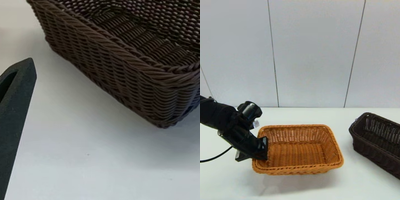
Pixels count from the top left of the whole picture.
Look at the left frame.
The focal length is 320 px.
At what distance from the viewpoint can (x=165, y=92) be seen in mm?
284

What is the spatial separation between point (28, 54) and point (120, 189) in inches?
9.92

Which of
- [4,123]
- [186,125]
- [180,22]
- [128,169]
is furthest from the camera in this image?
[180,22]

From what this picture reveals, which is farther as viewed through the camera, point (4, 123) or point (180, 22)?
point (180, 22)

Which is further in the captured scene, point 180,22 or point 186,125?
point 180,22

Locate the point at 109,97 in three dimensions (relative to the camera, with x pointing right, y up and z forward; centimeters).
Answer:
(1.2, 0.4, 37.6)

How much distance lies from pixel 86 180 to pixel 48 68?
18.2 cm

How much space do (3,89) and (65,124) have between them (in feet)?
0.804

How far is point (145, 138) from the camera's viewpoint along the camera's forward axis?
0.327 meters

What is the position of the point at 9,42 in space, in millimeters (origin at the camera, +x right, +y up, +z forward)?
(-134, 87, 482)

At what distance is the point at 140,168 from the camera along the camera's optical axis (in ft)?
0.985

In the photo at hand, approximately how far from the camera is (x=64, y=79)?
40.7 cm

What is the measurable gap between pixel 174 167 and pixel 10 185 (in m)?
0.150

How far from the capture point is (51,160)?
1.035ft

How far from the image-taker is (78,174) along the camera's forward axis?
30.2 centimetres

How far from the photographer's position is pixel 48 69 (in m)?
0.425

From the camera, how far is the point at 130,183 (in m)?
0.289

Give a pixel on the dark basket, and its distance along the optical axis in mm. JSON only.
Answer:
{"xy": [152, 23], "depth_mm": 472}
